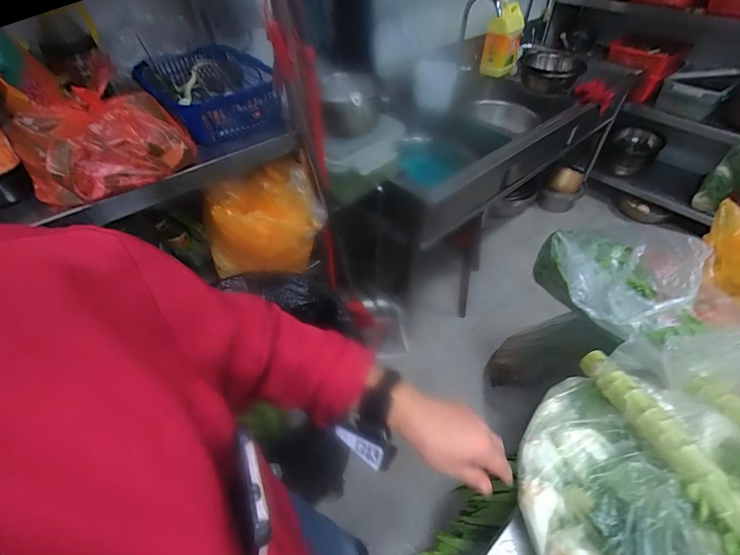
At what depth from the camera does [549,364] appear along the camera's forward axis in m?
1.354

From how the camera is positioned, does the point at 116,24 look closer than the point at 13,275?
No

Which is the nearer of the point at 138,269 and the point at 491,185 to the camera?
the point at 138,269

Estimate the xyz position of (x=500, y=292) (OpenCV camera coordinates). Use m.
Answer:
(0.710, 0.083, 1.941)

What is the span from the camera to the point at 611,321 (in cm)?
63.9

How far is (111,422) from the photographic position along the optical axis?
0.186 meters

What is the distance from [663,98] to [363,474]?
2644 millimetres

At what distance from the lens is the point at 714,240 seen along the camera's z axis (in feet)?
2.846

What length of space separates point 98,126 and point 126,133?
3.8cm

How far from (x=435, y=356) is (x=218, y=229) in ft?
4.271

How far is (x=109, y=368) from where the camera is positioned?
0.628 ft

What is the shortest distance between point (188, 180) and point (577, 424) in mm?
825

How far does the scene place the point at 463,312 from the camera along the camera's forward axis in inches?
73.67

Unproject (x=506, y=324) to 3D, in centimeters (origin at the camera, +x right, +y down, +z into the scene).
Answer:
(67.0, 23.1, 173.9)

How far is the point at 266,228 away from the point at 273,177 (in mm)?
129

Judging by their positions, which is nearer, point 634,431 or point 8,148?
point 634,431

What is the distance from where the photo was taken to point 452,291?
1.855 metres

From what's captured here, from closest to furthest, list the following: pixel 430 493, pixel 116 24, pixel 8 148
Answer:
pixel 8 148 < pixel 116 24 < pixel 430 493

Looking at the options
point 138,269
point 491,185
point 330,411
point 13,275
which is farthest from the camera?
point 491,185

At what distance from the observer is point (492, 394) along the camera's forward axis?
5.254 ft

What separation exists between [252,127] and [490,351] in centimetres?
144.1

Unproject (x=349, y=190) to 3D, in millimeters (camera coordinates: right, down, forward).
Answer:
(-56, -256, 1106)

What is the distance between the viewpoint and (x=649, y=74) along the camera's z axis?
2.005 metres
